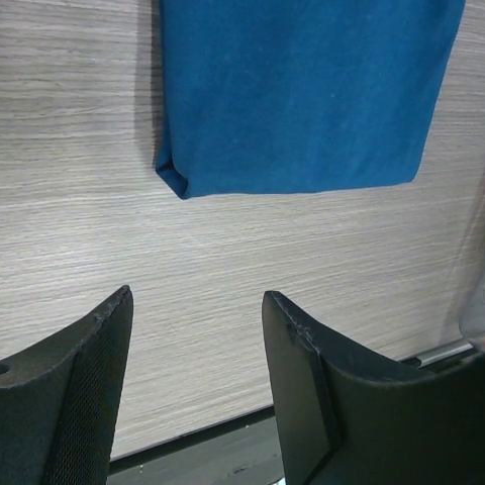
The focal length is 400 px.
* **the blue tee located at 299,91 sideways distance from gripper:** Right by 5.9cm.
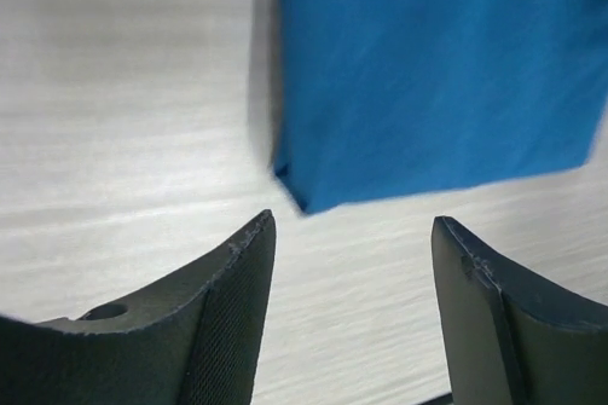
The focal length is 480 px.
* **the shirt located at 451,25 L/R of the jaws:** Right.
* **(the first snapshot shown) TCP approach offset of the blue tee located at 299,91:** 14.0cm.
